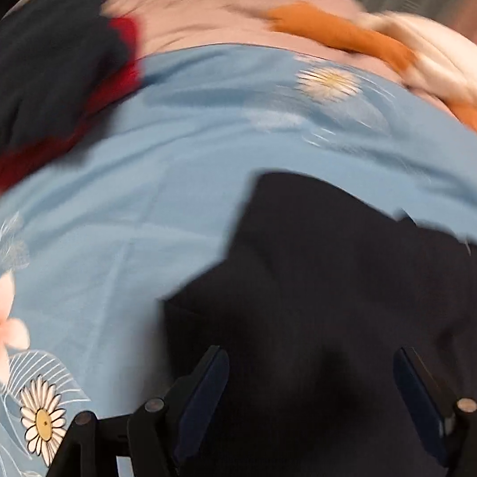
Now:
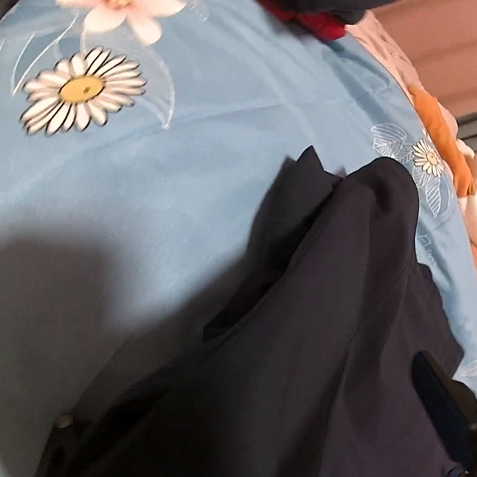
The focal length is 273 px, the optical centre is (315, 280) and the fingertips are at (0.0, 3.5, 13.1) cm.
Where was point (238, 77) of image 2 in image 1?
[86, 277]
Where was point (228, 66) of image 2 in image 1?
[74, 281]
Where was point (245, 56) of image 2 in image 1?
[77, 242]
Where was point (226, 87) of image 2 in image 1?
[86, 306]
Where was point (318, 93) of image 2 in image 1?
[166, 159]
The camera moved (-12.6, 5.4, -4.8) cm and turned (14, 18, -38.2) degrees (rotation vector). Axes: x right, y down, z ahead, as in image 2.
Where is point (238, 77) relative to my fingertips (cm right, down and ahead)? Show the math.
Match in image 1: (86, 277)
Lens distortion: too large to triangulate
Depth ≈ 14.9 cm
Right of the camera ≈ -5.5 cm
Down from the camera ≈ -14.6 cm
From the fingertips = (right, down, depth) − fingertips = (-5.5, -14.6, 14.9) − (0.0, 3.5, 13.1) = (-5.5, -18.1, 1.8) cm
Between the fingers? no
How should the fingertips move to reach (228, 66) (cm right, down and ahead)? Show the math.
Match in image 1: (74, 281)
Lens distortion: too large to triangulate
Depth ≈ 14.2 cm
Right of the camera ≈ -6.2 cm
Down from the camera ≈ -15.2 cm
From the fingertips = (right, down, depth) − fingertips = (-6.2, -15.2, 14.2) − (0.0, 3.5, 13.1) = (-6.2, -18.7, 1.1) cm
Between the fingers? no
